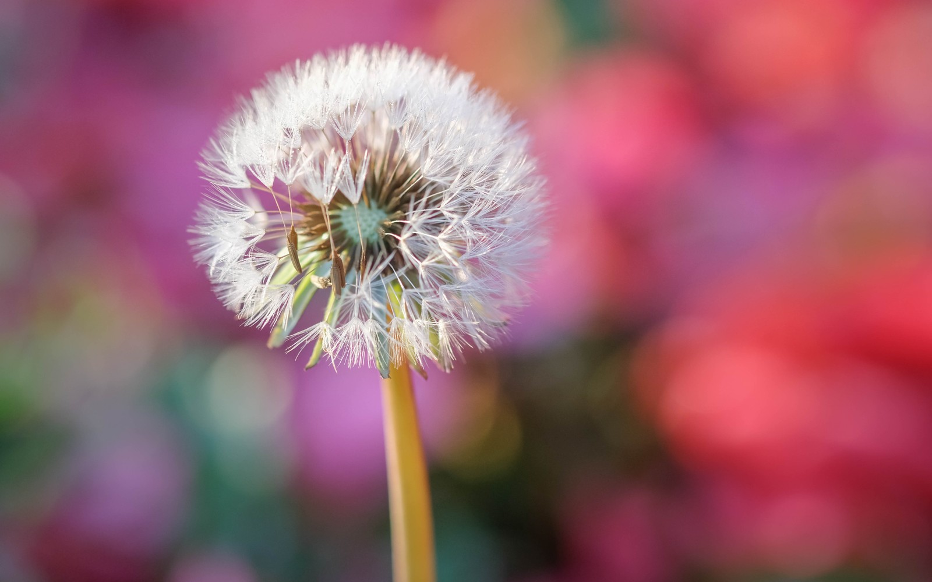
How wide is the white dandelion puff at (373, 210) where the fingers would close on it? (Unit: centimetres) 4.4 centimetres
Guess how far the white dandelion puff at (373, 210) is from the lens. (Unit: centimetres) 11.7 centimetres
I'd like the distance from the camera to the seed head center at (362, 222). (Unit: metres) 0.116 metres
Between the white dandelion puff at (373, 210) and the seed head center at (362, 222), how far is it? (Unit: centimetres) 0.2 centimetres
